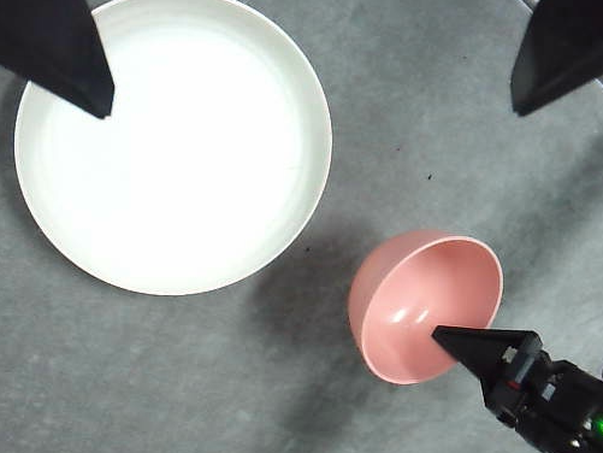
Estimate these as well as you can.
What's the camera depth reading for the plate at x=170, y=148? roughly 0.368 m
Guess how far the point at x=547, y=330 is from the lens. roughly 0.604 m
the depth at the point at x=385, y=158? roughly 0.436 m
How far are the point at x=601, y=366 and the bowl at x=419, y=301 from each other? roughly 0.364 m
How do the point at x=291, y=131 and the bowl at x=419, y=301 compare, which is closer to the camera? the point at x=291, y=131
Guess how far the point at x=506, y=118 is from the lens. roughly 0.465 m
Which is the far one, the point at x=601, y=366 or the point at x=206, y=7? the point at x=601, y=366
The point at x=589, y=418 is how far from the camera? roughly 0.343 m
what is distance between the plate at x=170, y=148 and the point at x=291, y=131 roughly 0.085 m
